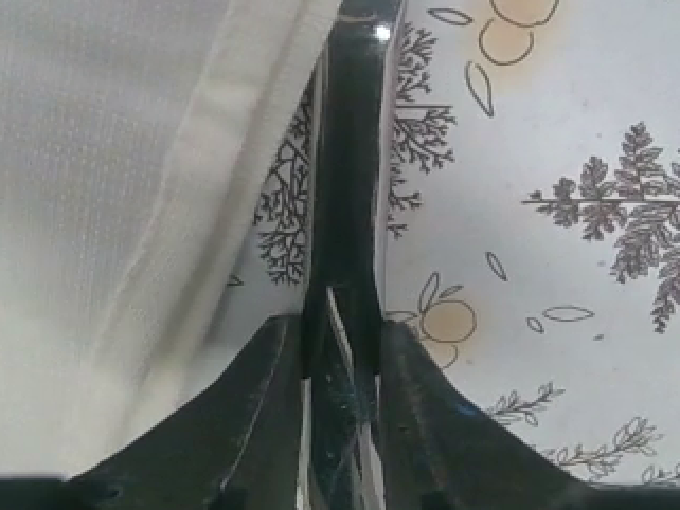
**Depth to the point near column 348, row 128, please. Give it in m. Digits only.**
0.129

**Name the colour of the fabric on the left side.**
Off-white

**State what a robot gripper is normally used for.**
Grasping and holding objects

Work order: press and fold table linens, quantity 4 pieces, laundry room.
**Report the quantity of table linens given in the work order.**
The work order lists 4 pieces.

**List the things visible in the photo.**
There is a shiny metal object between dark gripper fingers, a hemmed fabric, and a surface printed with plants and round fruit.

